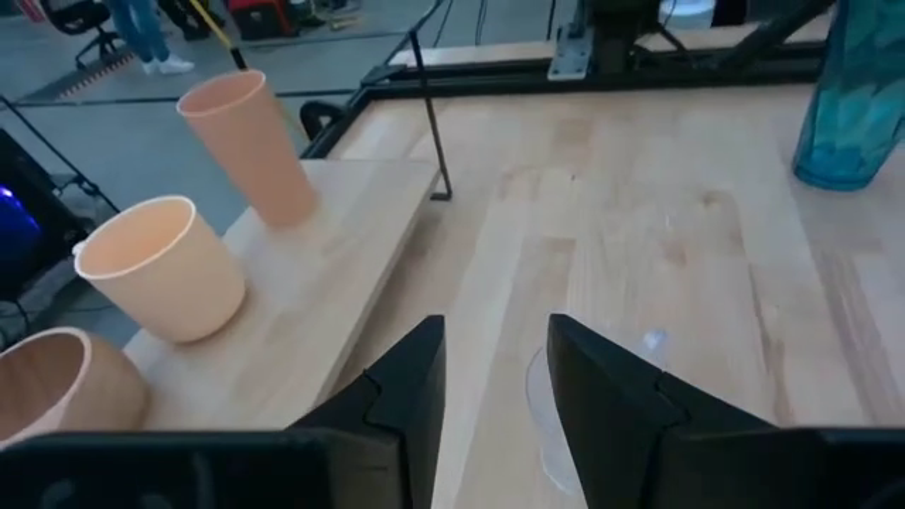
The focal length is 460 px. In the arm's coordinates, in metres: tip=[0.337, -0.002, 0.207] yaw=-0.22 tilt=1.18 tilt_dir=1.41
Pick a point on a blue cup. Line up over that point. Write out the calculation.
Blue cup: at (853, 132)
Spot straight below the gripper: below the picture
Error right in the picture: about 0.298 m
Error up in the picture: about 0.276 m
Picture right, in the arm's axes = (cos(yaw), sin(yaw)) = (cos(-0.22), sin(-0.22)) = (0.976, -0.218)
Picture up, in the arm's axes = (-sin(yaw), cos(yaw)) = (0.218, 0.976)
Move = error right * picture right + error up * picture up = 0.298 * (0.976, -0.218) + 0.276 * (0.218, 0.976) = (0.351, 0.204) m
Goal = tip + move = (0.337, -0.002) + (0.351, 0.204) = (0.688, 0.202) m
Distance to move = sqrt(0.351^2 + 0.204^2) = 0.406 m
Lined up before moving (within 0.02 m)? 0.406 >= 0.02, so no
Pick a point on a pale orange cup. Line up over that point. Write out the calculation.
Pale orange cup: at (156, 260)
Spot straight below the gripper: below the picture
Error right in the picture: about -0.223 m
Error up in the picture: about 0.152 m
Picture right, in the arm's axes = (cos(yaw), sin(yaw)) = (cos(-0.22), sin(-0.22)) = (0.976, -0.218)
Picture up, in the arm's axes = (-sin(yaw), cos(yaw)) = (0.218, 0.976)
Move = error right * picture right + error up * picture up = -0.223 * (0.976, -0.218) + 0.152 * (0.218, 0.976) = (-0.185, 0.197) m
Goal = tip + move = (0.337, -0.002) + (-0.185, 0.197) = (0.152, 0.195) m
Distance to move = sqrt((-0.185)^2 + 0.197^2) = 0.270 m
Lined up before moving (within 0.02 m)? 0.270 >= 0.02, so no
